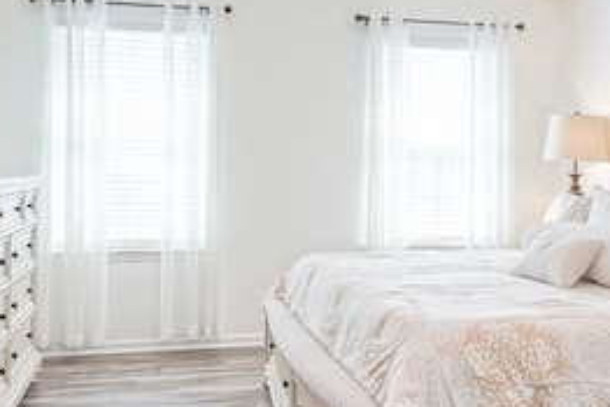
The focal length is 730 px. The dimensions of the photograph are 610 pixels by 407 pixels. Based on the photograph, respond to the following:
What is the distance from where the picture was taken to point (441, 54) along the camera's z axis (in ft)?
16.8

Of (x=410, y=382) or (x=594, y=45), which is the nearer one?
(x=410, y=382)

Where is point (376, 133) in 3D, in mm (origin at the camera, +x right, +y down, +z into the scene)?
(495, -485, 5005)

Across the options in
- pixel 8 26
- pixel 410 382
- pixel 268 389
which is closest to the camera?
pixel 410 382

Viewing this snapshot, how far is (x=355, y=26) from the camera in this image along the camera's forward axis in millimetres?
5008

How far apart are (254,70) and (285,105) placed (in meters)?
0.31

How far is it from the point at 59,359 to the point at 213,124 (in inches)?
68.2

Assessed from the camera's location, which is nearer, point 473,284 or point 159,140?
point 473,284

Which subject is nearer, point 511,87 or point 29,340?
point 29,340

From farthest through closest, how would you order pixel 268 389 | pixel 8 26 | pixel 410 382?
pixel 8 26
pixel 268 389
pixel 410 382

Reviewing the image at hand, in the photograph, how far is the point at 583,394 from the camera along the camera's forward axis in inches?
85.3

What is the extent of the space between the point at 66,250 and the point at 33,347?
2.22ft

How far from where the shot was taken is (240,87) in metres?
4.89

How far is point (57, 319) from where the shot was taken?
4749 mm

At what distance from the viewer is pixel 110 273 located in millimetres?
4783

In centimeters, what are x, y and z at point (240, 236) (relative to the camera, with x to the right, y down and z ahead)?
(-42, 21, 495)

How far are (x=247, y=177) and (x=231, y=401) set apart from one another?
63.9 inches

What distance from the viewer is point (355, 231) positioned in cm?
508

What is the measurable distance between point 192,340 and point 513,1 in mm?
3292

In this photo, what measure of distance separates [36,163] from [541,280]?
319 centimetres

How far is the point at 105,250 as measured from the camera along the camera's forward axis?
471 cm

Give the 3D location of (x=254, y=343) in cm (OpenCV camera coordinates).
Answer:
(-32, 92, 497)

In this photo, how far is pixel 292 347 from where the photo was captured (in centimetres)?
305
